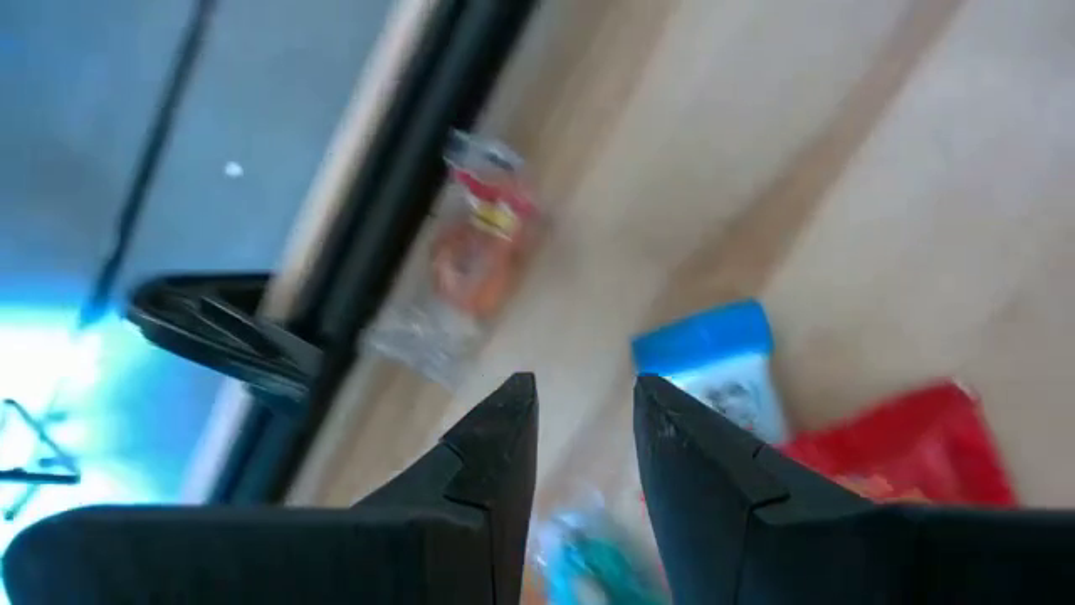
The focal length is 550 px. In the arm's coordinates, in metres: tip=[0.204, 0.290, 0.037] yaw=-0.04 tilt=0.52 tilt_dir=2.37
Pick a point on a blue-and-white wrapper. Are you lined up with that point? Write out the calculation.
Blue-and-white wrapper: at (714, 362)
Spot straight below the gripper: (643, 374)
Offset right in the picture ≈ 0.020 m
Offset up in the picture ≈ 0.006 m
Picture right, in the arm's axes = (cos(yaw), sin(yaw)) = (cos(-0.04), sin(-0.04)) = (0.999, -0.040)
Picture up, in the arm's axes = (-sin(yaw), cos(yaw)) = (0.040, 0.999)
Move = offset right × picture right + offset up × picture up = 0.020 × (0.999, -0.040) + 0.006 × (0.040, 0.999) = (0.020, 0.005) m
New position = tip + move = (0.204, 0.290) + (0.020, 0.005) = (0.224, 0.295) m
Length of the move = √(0.020² + 0.005²) = 0.021 m
Lined up (within 0.02 m)? 0.021 ≥ 0.02, so no
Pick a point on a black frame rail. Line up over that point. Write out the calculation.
Black frame rail: at (387, 185)
Spot straight below the gripper: (643, 374)
Offset right in the picture ≈ -0.071 m
Offset up in the picture ≈ 0.055 m
Picture right, in the arm's axes = (cos(yaw), sin(yaw)) = (cos(-0.04), sin(-0.04)) = (0.999, -0.040)
Picture up, in the arm's axes = (-sin(yaw), cos(yaw)) = (0.040, 0.999)
Move = offset right × picture right + offset up × picture up = -0.071 × (0.999, -0.040) + 0.055 × (0.040, 0.999) = (-0.069, 0.058) m
New position = tip + move = (0.204, 0.290) + (-0.069, 0.058) = (0.135, 0.348) m
Length of the move = √((-0.069)² + 0.058²) = 0.090 m
Lined up before the move (within 0.02 m)? 0.090 ≥ 0.02, so no
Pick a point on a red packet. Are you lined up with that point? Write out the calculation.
Red packet: at (899, 446)
Spot straight below the gripper: (643, 374)
Offset right in the picture ≈ 0.061 m
Offset up in the picture ≈ -0.013 m
Picture right, in the arm's axes = (cos(yaw), sin(yaw)) = (cos(-0.04), sin(-0.04)) = (0.999, -0.040)
Picture up, in the arm's axes = (-sin(yaw), cos(yaw)) = (0.040, 0.999)
Move = offset right × picture right + offset up × picture up = 0.061 × (0.999, -0.040) + (-0.013) × (0.040, 0.999) = (0.060, -0.015) m
New position = tip + move = (0.204, 0.290) + (0.060, -0.015) = (0.264, 0.275) m
Length of the move = √(0.060² + (-0.015)²) = 0.062 m
Lined up (within 0.02 m)? 0.062 ≥ 0.02, so no
